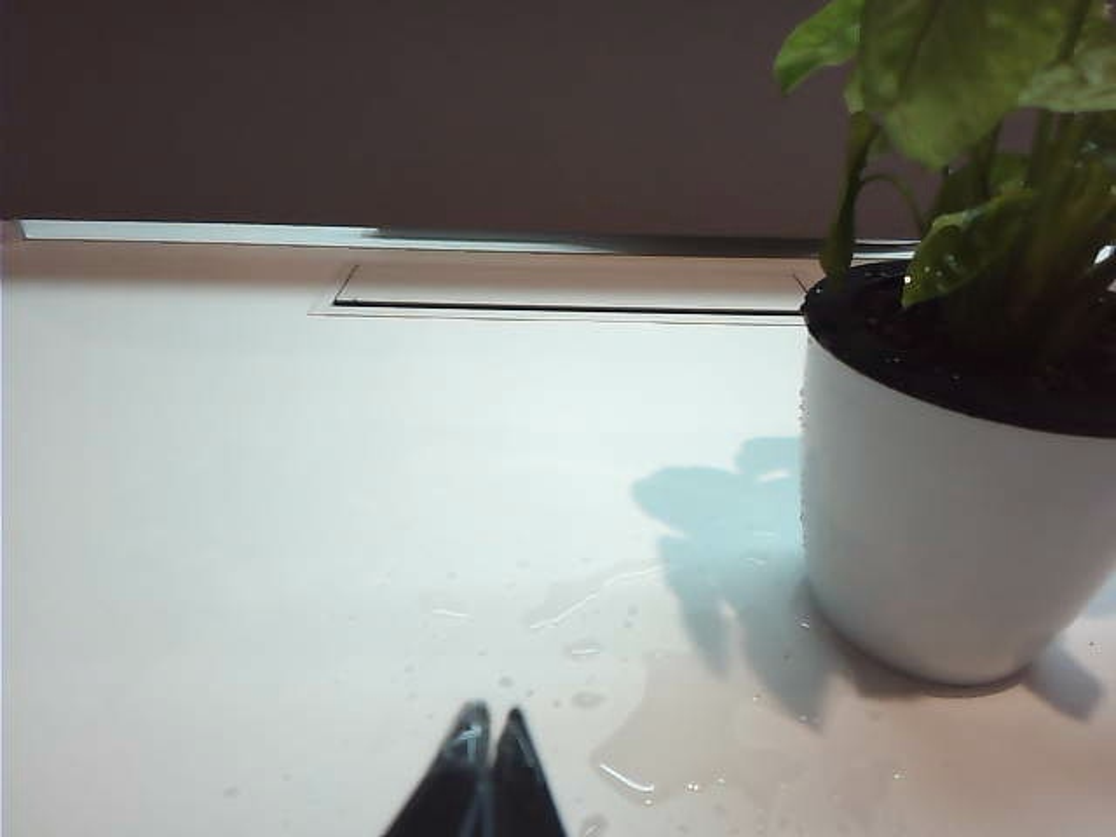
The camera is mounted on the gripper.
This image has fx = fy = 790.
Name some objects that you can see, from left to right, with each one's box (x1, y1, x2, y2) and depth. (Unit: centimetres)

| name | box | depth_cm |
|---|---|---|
| green leafy plant | [774, 0, 1116, 371] | 17.0 |
| white plant pot | [802, 337, 1116, 685] | 25.4 |

